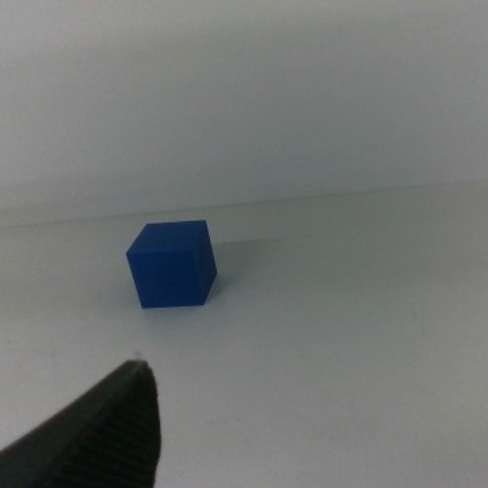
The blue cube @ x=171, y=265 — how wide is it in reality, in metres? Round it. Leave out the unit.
0.07
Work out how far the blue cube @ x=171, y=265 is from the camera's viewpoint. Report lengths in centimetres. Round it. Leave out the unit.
47
